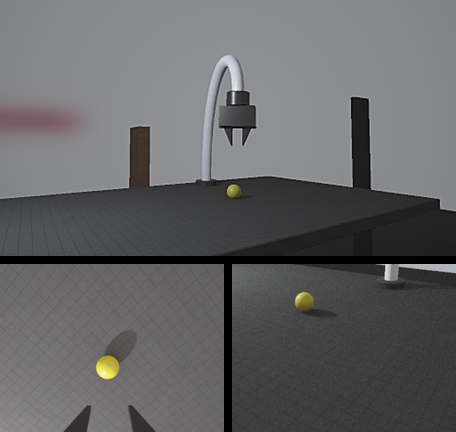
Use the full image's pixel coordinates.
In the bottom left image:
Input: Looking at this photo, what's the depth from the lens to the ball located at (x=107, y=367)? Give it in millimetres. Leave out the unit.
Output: 237
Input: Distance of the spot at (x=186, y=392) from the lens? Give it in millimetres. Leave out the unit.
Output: 296
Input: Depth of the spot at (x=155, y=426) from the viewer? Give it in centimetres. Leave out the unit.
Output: 32.2
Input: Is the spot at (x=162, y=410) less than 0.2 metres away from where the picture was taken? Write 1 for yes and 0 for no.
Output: 0
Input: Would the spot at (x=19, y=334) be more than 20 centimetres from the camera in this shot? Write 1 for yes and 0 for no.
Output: 1
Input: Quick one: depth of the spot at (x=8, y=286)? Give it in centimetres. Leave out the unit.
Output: 24.2
